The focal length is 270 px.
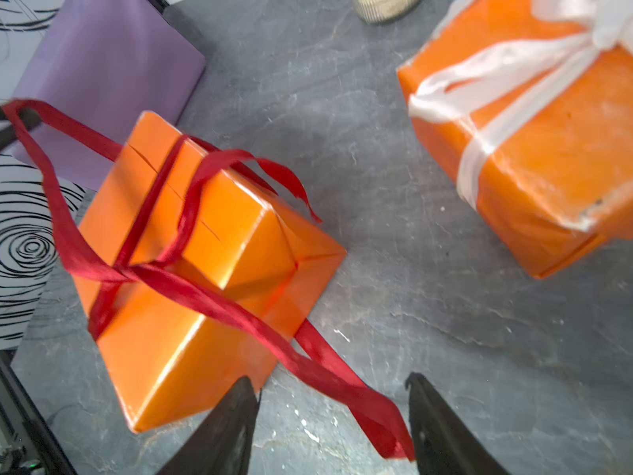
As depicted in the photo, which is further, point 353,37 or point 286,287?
point 353,37

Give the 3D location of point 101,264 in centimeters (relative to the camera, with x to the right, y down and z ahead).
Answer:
(-11.9, 1.4, 15.4)

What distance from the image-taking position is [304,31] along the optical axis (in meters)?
0.338

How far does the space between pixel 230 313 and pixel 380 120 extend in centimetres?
20.8

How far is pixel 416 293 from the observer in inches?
7.69

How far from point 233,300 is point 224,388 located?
0.078 m

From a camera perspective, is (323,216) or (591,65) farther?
(323,216)

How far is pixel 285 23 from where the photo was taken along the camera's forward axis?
1.190ft

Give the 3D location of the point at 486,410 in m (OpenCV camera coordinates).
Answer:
(0.106, 0.100, 0.159)

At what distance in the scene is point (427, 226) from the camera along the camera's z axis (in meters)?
0.204

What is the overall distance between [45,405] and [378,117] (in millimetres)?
573

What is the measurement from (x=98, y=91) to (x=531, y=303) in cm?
49.4

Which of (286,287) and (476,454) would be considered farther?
(286,287)

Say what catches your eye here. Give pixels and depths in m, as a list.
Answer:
- bigger orange box (156, 341): 0.157 m

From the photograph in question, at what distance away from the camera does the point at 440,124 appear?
144 mm

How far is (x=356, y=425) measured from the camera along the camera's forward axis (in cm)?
19.3

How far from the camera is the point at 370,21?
280 mm

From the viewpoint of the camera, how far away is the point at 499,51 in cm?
12.6
